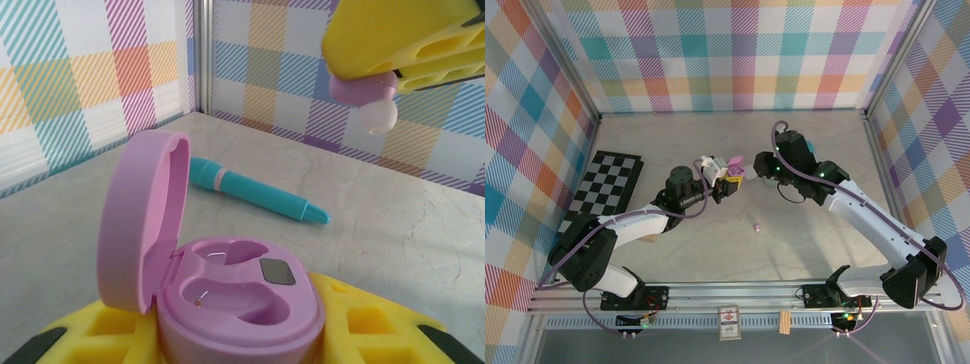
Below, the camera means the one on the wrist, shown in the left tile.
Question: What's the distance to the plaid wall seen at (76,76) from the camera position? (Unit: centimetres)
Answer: Maybe 50.5 cm.

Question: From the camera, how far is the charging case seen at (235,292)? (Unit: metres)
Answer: That's 0.071 m.

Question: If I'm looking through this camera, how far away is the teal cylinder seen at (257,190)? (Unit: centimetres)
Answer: 43.8 cm or so.

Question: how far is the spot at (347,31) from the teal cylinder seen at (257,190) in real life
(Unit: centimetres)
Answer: Close to 35.5 cm.

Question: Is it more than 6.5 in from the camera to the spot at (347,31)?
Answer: nope

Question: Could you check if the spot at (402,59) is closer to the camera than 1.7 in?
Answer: nope

